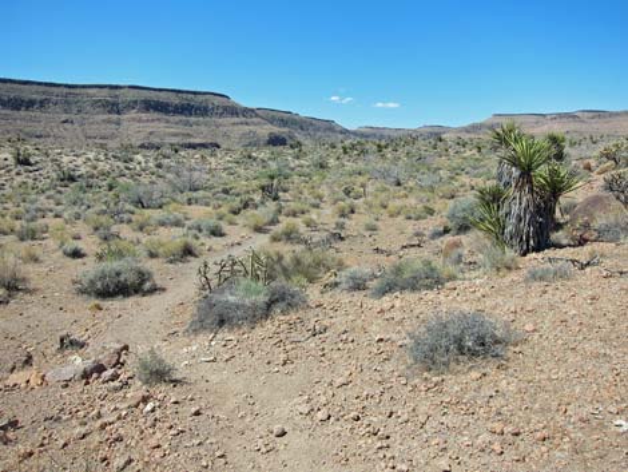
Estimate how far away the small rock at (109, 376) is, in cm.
683.2
